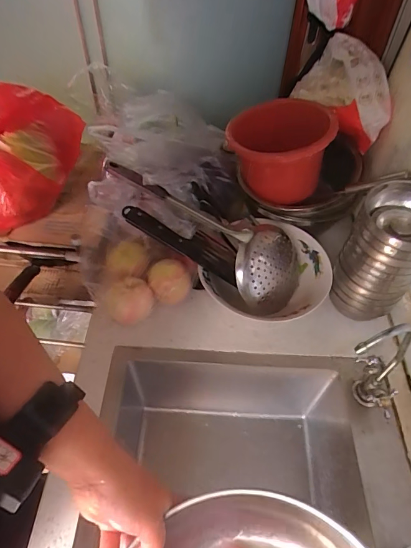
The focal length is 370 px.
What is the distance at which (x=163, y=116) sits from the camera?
70.9 cm

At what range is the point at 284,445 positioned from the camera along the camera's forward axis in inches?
28.01

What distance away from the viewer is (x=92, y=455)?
0.323m

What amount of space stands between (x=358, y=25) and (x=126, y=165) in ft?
1.699

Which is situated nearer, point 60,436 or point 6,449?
point 6,449

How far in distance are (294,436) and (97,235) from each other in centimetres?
53.5

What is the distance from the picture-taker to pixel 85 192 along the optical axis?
789mm

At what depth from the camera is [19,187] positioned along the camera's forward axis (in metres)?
0.585

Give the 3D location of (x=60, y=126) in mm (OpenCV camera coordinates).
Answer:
(-272, -276, 696)

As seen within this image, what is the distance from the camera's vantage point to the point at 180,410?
756 millimetres

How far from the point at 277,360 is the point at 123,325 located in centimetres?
26.4

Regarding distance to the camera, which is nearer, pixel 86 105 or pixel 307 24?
pixel 307 24

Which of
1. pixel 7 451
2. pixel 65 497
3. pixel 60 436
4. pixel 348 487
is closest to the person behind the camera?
pixel 7 451

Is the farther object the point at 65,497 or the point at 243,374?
the point at 243,374

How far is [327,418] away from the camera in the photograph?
0.757 m

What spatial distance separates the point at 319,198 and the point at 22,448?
607 mm

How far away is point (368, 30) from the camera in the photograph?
72.4 centimetres

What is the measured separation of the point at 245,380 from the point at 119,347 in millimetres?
225

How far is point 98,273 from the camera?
63.8 cm

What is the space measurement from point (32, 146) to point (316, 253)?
1.728ft

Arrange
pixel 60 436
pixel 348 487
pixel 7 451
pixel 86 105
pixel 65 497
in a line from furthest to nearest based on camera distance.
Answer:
pixel 86 105 → pixel 348 487 → pixel 65 497 → pixel 60 436 → pixel 7 451

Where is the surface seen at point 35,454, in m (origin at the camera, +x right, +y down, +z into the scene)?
(-0.135, 0.144, 0.296)

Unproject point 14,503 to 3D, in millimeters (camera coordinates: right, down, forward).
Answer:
(-140, 168, 272)
